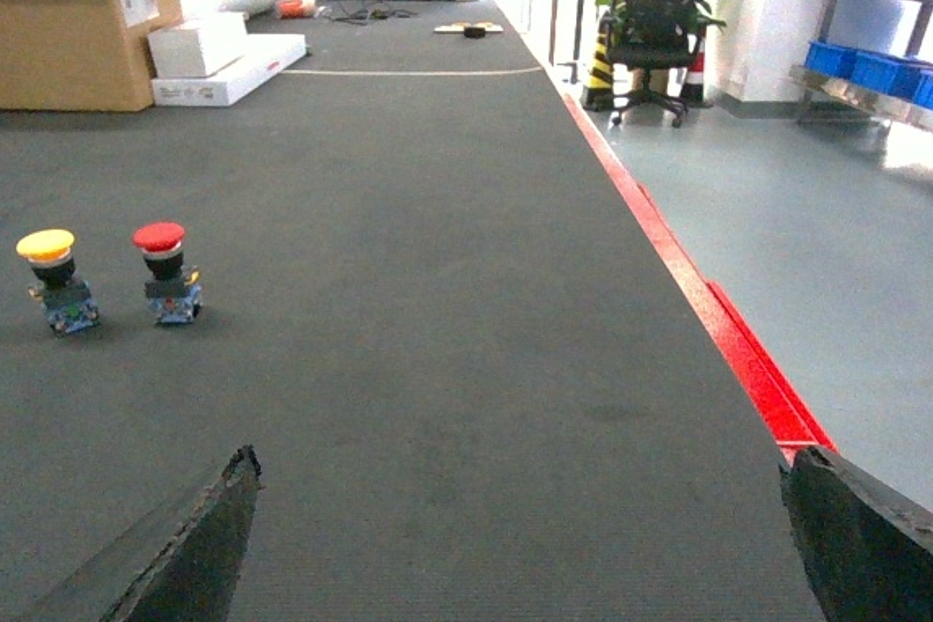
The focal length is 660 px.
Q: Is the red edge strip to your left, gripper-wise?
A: No
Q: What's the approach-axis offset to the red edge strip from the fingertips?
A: 29.1 cm
